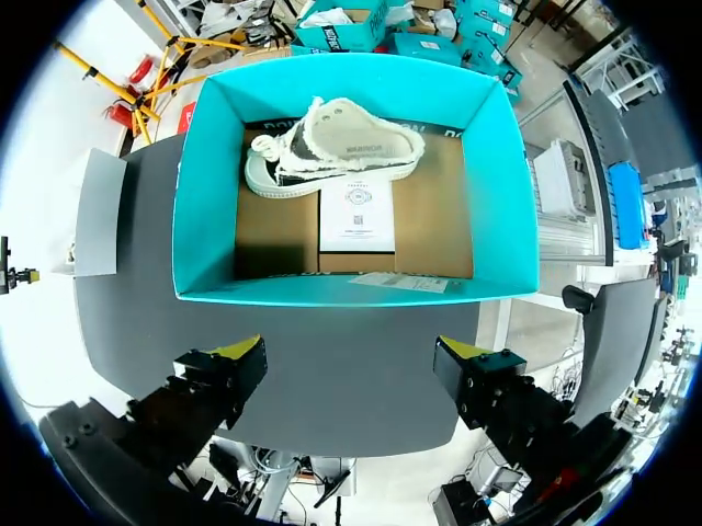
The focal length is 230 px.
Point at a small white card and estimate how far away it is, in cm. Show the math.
Pixel: (355, 214)
Endpoints: (320, 216), (393, 216)
Size in pixels = 393 - 320 = 73 px
True size: about 11.2 cm
Depth = focal length * true size / size in pixels = 230 * 11.2 / 73 = 35.3 cm
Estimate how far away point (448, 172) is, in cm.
34.6
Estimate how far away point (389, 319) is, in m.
0.350
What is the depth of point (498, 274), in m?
0.278
